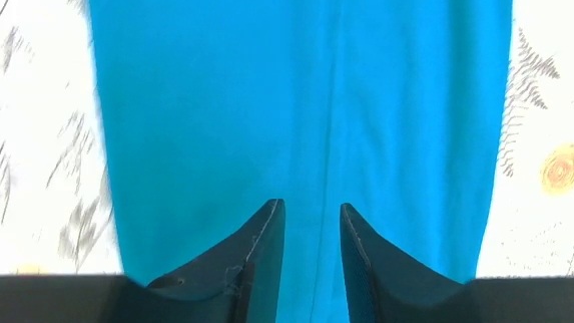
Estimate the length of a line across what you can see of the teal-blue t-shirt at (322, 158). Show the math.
True size ≈ 21.0 cm
Edge pixels: (107, 158), (495, 158)
Apparent size = 495 - 107 = 388 px
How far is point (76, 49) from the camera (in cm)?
16.5
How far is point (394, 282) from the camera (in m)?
0.07
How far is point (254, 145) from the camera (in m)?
0.20
